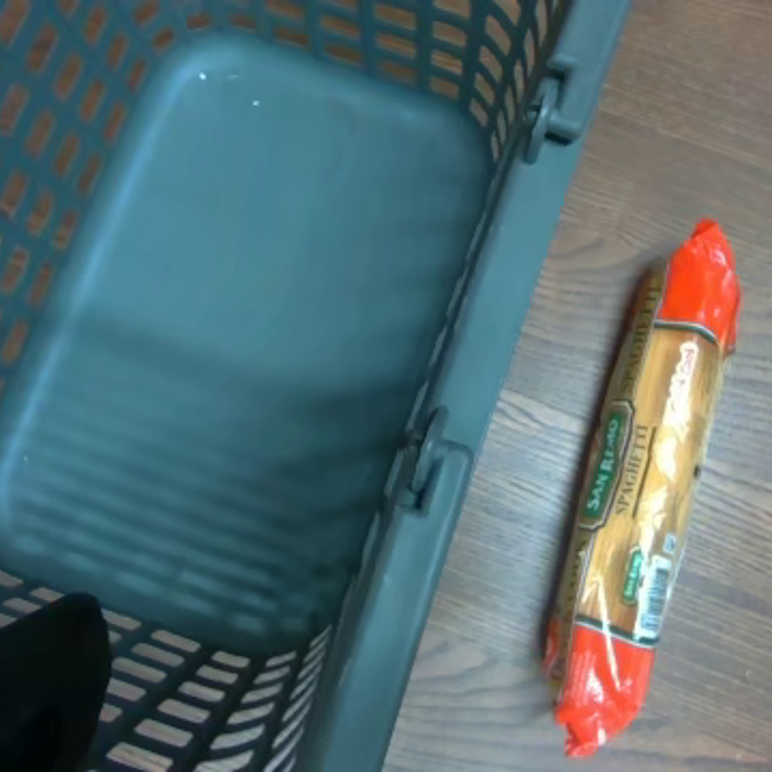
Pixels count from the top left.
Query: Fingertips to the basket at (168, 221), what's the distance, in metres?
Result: 0.416 meters
